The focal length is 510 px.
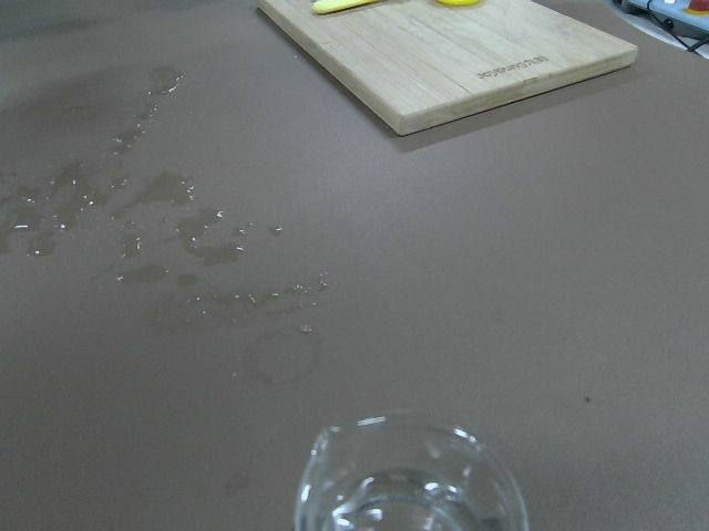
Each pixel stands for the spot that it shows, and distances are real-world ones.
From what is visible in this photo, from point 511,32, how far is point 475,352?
1.154ft

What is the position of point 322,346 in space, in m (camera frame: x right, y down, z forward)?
(-0.016, 0.040, 0.249)

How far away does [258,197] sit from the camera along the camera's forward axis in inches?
13.21

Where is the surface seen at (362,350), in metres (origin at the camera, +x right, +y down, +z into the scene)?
(0.003, 0.042, 0.247)

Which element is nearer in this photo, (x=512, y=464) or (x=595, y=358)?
(x=512, y=464)

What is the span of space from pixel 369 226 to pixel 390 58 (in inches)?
7.91

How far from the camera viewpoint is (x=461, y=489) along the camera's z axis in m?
0.178

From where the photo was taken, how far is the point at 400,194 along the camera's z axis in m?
0.333

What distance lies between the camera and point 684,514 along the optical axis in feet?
0.623

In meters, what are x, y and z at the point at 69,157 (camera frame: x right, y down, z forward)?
(-0.211, -0.078, 0.376)

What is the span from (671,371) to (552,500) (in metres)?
0.089

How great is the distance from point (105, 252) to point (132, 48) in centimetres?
31.5

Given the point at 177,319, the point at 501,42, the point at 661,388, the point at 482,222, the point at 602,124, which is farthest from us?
the point at 501,42

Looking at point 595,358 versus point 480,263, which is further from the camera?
point 480,263

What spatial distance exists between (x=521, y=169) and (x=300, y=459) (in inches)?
9.49

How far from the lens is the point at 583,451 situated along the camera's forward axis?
0.683 feet

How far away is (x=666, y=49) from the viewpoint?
18.53 inches

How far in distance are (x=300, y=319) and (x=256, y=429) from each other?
62 mm

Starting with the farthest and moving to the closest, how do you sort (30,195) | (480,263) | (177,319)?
1. (30,195)
2. (480,263)
3. (177,319)

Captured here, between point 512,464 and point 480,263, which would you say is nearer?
point 512,464

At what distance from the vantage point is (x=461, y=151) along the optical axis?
365 mm

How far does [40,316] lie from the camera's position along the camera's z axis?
10.56 inches

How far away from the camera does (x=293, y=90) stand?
441 mm
